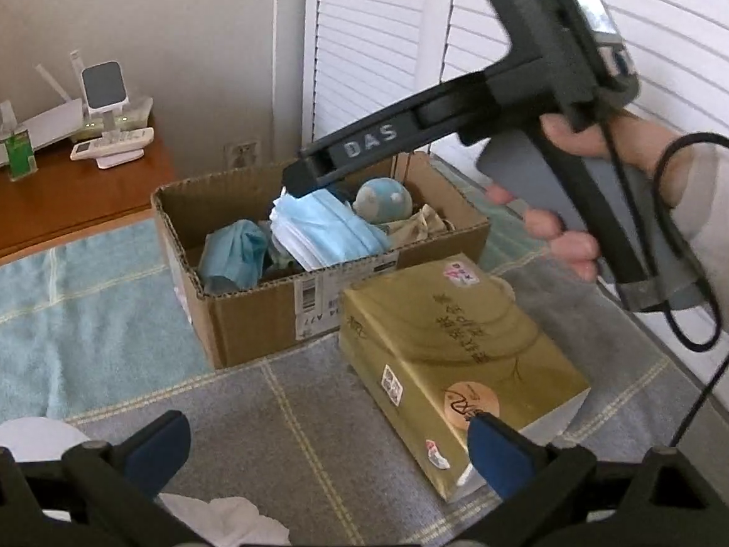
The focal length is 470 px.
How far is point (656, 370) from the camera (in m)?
0.315
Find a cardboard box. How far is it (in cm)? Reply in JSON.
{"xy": [437, 341], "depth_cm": 25.4}
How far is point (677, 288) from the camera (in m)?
0.159
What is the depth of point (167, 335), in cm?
33.0
